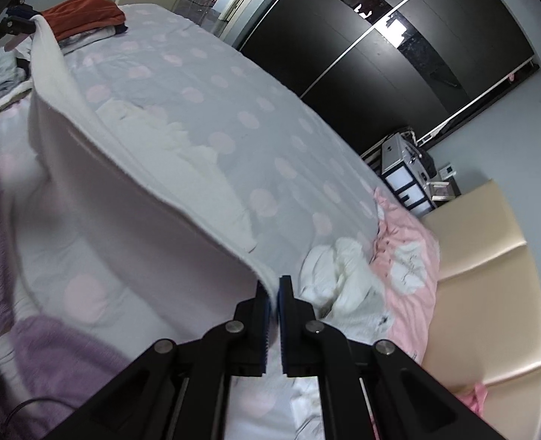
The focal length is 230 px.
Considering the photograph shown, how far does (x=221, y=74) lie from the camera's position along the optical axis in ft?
2.173

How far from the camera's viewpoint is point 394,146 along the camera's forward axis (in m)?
1.192

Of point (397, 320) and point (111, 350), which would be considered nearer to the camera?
point (111, 350)

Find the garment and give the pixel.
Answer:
(136, 178)

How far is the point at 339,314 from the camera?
403 millimetres

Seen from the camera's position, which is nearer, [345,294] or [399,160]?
[345,294]

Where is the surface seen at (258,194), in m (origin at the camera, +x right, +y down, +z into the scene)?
(-0.028, -0.059, 0.527)

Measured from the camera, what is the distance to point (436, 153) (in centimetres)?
139.2

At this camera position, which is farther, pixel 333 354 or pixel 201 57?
pixel 201 57

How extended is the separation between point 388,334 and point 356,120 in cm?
159.4

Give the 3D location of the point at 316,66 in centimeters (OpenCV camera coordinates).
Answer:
(34.7, -118.4, 146.4)

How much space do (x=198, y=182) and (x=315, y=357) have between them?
1.408 feet

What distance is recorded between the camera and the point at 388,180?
43.12 inches

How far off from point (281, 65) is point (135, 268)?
6.084ft

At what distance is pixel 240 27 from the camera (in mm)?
1391

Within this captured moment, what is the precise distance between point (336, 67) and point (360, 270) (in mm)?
1606

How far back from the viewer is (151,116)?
1.433 ft

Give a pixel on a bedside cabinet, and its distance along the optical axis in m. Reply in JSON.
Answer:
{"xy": [405, 171], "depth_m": 1.021}

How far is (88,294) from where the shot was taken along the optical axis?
25.0 centimetres
